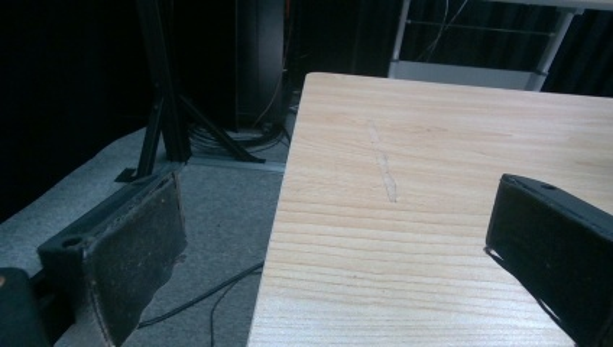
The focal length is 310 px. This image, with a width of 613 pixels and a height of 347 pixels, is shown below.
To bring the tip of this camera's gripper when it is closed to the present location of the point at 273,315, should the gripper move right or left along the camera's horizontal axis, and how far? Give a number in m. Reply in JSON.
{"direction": "left", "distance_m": 0.028}

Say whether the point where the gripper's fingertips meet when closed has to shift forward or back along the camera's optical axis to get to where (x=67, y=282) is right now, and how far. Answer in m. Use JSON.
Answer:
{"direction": "back", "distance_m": 0.057}

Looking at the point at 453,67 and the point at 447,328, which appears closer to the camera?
the point at 447,328

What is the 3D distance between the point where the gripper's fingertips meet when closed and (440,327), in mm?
117

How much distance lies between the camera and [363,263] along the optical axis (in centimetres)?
20.3

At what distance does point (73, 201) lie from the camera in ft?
3.497

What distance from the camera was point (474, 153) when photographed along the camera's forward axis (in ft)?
1.055

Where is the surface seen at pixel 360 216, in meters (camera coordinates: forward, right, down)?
(0.238, 0.042, 0.033)

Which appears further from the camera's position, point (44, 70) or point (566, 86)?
point (566, 86)

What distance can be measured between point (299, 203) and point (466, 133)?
0.228 meters

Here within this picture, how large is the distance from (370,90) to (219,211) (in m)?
0.799

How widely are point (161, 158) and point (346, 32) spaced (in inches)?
39.76

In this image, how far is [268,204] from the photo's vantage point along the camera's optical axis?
1140mm

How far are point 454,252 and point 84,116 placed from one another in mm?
1404

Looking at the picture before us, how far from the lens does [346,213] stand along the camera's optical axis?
0.240 metres

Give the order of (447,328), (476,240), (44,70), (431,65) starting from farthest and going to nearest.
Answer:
(431,65) > (44,70) > (476,240) > (447,328)

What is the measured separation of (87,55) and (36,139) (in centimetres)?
35.2

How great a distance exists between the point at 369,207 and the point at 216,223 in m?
0.888

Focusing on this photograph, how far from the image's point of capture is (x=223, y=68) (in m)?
1.326

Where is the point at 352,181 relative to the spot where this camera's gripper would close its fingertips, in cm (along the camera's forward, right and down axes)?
(16.0, 3.0, 0.1)

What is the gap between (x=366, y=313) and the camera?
0.175 m

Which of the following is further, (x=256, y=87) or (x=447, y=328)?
(x=256, y=87)

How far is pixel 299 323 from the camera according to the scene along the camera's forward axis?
16.8 centimetres

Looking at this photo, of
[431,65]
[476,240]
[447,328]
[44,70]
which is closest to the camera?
[447,328]

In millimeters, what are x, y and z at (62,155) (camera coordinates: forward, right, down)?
(1146, -894, -65)

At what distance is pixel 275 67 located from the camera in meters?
1.322

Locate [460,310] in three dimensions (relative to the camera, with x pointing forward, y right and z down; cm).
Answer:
(18.0, 9.0, 8.0)
